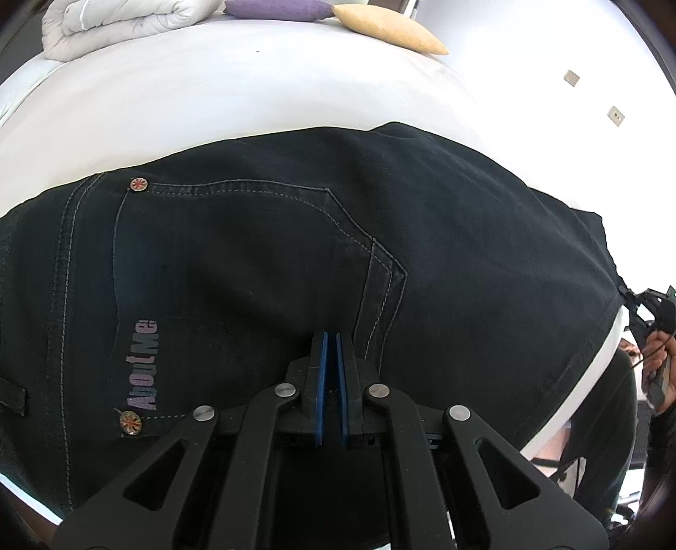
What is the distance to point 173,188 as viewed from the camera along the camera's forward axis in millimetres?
190

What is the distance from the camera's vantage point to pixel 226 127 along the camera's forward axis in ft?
0.889

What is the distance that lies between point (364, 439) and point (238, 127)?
0.339 metres

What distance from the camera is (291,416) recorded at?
0.222 feet

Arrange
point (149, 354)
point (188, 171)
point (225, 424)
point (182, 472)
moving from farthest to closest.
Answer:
point (188, 171)
point (149, 354)
point (225, 424)
point (182, 472)

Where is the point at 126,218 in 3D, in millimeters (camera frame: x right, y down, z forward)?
(-163, -44, 154)

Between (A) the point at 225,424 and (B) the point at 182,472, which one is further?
(A) the point at 225,424

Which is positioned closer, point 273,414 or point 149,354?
point 273,414

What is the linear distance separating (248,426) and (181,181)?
21.8 cm

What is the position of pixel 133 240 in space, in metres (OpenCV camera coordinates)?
(-0.149, -0.026, 0.152)

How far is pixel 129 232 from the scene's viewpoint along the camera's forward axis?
0.500 feet

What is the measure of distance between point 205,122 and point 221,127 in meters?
0.028

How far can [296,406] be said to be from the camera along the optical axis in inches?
2.83

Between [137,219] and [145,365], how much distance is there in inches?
4.33

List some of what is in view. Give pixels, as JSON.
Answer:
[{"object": "rolled white duvet", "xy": [123, 21]}, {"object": "white bed", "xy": [211, 97]}, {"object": "purple pillow", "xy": [275, 7]}, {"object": "yellow pillow", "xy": [389, 28]}]

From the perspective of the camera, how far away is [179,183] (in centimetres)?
19.4

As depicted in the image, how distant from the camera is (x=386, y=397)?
0.229 ft

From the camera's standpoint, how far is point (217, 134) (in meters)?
0.263
